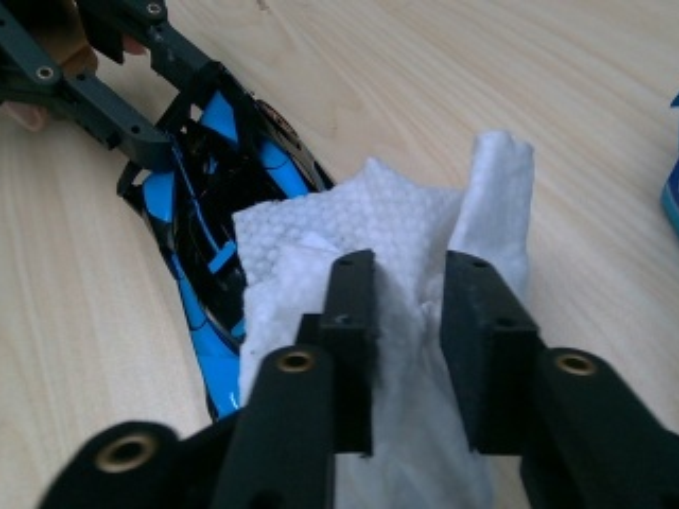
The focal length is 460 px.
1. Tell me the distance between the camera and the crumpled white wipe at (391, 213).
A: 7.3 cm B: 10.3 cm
B
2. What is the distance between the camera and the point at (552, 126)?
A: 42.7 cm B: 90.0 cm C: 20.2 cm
C
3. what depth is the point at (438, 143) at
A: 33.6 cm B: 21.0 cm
B
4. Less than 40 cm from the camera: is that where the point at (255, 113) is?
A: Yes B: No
A
